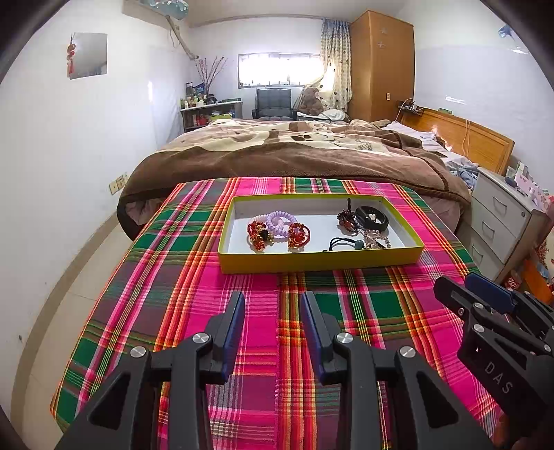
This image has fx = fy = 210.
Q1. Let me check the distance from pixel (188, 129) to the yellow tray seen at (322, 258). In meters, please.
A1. about 2.780m

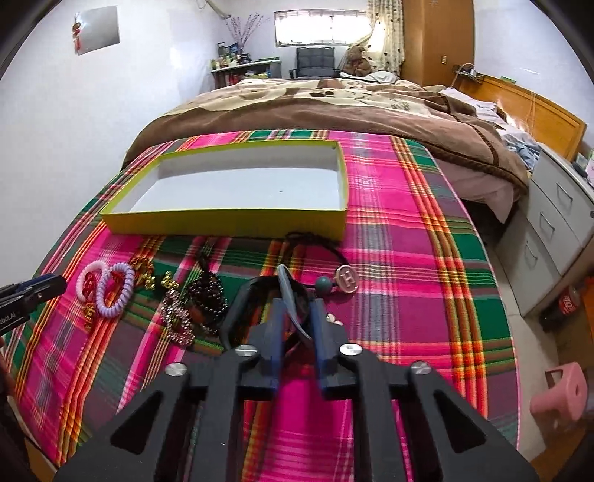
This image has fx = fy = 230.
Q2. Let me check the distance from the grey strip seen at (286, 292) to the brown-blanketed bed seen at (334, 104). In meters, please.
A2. about 0.863m

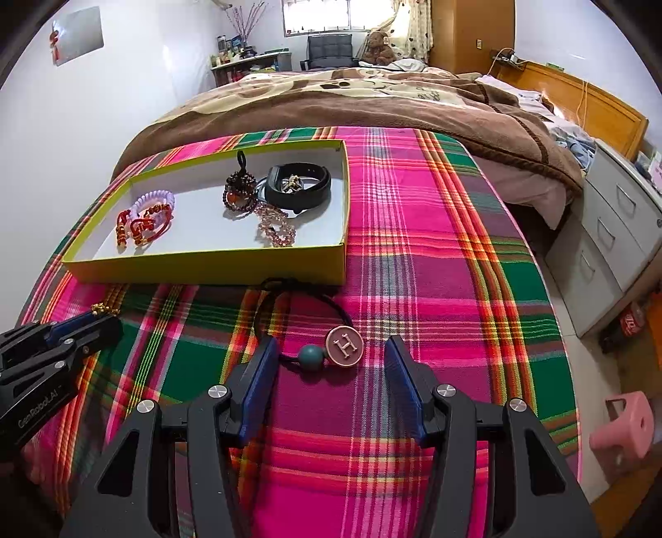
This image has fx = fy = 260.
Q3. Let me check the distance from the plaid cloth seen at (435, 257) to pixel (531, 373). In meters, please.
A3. about 0.100m

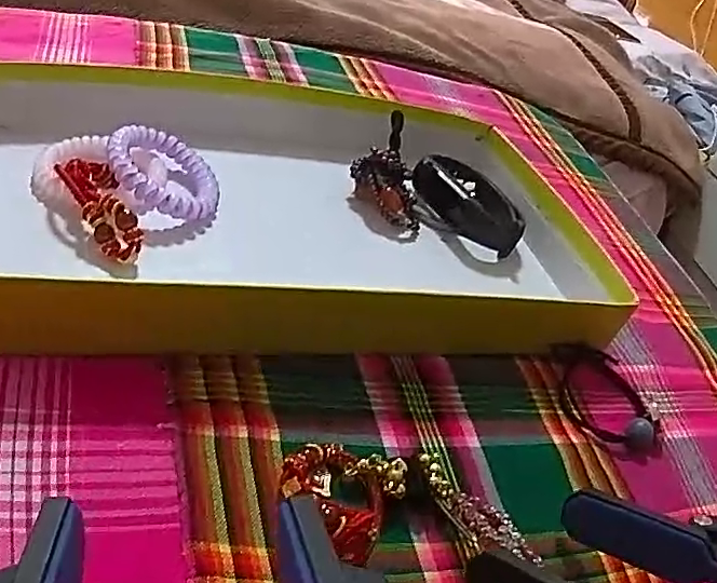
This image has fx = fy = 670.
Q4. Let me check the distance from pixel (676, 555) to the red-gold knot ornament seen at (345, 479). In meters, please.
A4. about 0.110m

